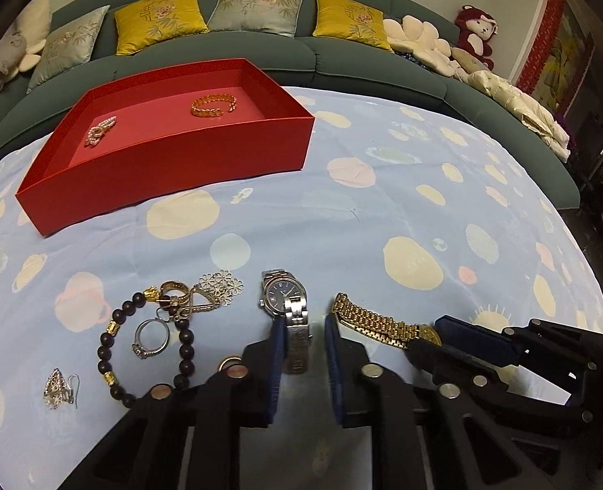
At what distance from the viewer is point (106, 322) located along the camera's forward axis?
0.354ft

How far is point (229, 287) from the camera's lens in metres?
0.137

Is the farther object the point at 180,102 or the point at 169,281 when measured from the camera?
the point at 180,102

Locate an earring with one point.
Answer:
(60, 389)

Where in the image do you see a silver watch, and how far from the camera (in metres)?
(283, 292), 0.136 metres

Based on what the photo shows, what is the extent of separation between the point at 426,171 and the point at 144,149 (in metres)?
0.273

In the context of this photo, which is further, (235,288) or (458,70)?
(458,70)

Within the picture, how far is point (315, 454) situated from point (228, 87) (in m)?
0.422

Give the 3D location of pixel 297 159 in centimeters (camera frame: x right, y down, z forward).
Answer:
(-0.3, -7.0, 20.0)

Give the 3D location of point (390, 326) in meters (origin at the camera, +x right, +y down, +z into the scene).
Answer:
(0.051, 0.046, 0.134)

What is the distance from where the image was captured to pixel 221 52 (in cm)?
63.5

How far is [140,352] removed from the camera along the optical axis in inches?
4.03

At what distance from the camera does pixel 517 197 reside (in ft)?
0.974

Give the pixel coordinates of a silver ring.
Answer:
(152, 342)

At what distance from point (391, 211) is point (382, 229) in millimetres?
26

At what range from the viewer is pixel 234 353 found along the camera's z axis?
11.5 cm

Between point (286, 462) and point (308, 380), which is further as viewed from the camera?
point (308, 380)

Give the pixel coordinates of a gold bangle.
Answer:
[213,106]

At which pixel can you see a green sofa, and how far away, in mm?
(347, 55), 774 mm

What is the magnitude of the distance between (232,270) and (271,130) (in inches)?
3.95

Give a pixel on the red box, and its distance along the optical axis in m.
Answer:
(174, 165), 0.155 m

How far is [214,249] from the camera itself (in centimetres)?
15.0

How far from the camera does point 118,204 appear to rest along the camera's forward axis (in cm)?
15.2
